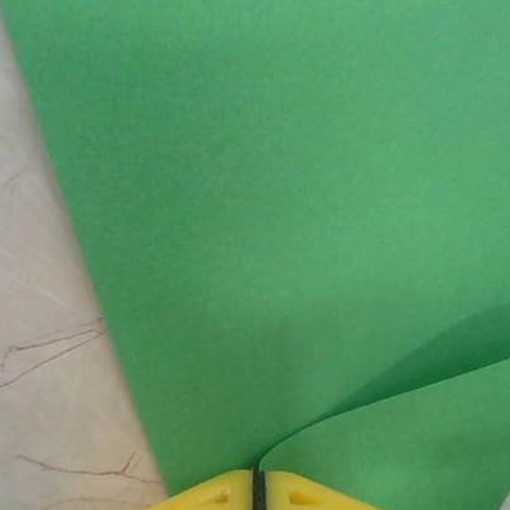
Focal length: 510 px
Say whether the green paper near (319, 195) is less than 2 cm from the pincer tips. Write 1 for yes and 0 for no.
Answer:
0
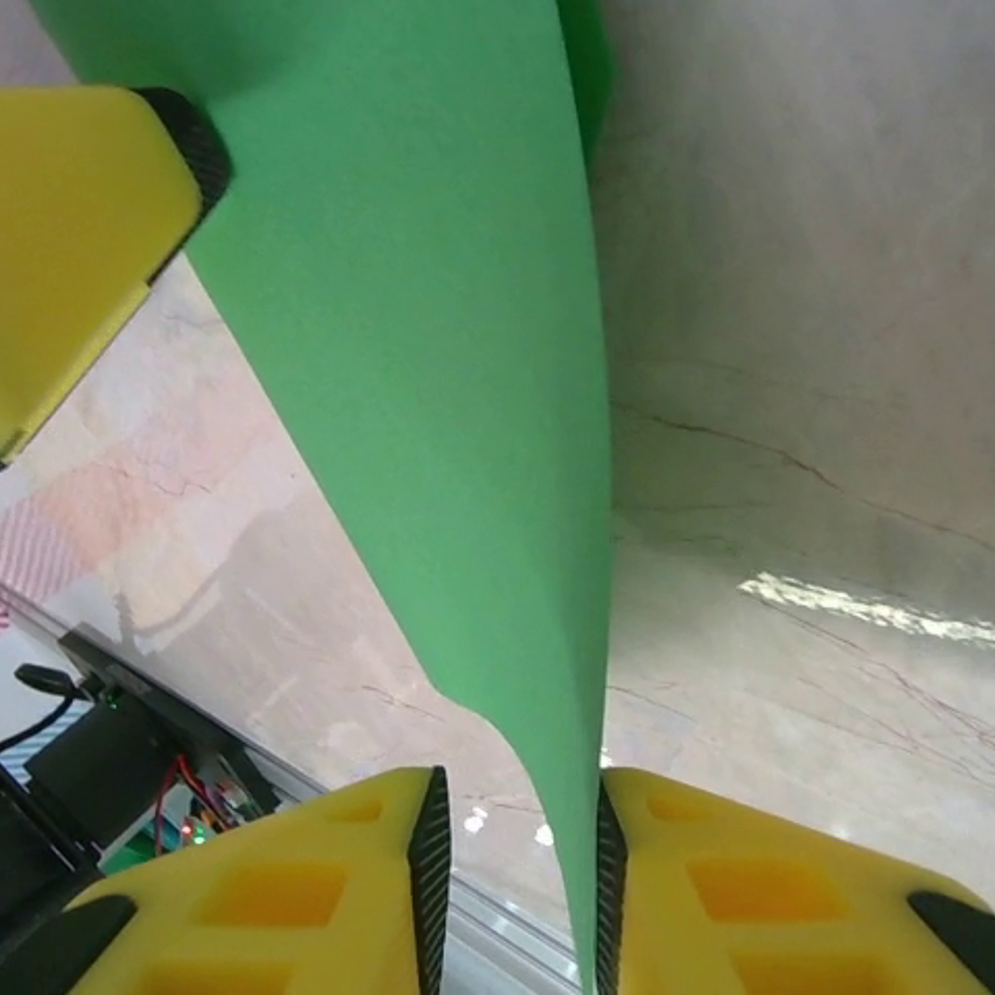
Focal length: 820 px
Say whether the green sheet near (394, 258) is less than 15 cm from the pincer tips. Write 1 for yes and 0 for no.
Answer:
1
